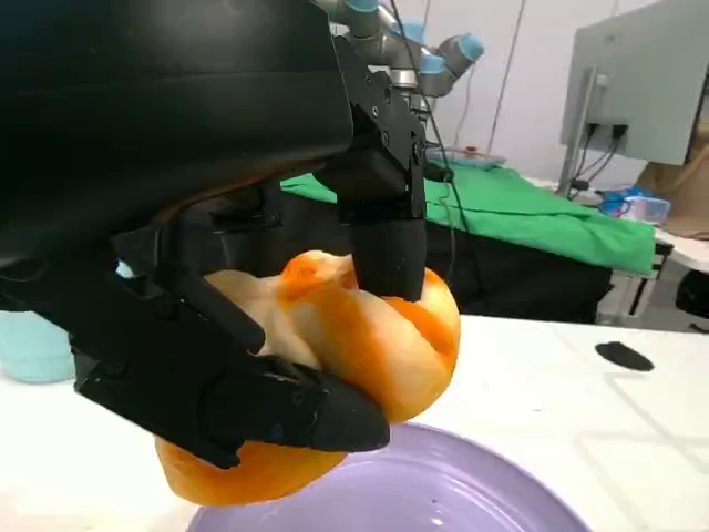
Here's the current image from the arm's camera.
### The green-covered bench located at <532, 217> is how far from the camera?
700 mm

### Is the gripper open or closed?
The gripper is closed around an object.

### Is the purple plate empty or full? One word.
Empty

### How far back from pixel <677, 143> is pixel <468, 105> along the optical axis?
935 mm

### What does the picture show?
A black robotic gripper holds a soft-looking orange and cream bread-like item above a purple plate on a white table, with a green cloth and a robot arm in the background.

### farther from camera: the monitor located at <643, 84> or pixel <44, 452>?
the monitor located at <643, 84>

